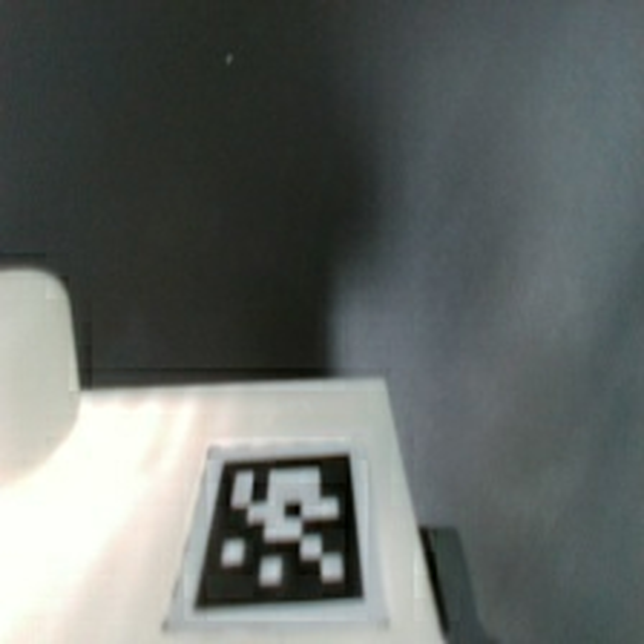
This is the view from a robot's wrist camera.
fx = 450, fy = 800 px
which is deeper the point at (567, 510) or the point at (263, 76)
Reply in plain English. Of the pair the point at (567, 510) and the point at (263, 76), the one farther out is the point at (567, 510).
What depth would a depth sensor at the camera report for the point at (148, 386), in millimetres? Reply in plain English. Relative to the camera, the point at (148, 386) sits at a depth of 105 millimetres.
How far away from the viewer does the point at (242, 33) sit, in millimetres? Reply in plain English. Relative to the camera, the point at (242, 33) sits at a depth of 94 millimetres.
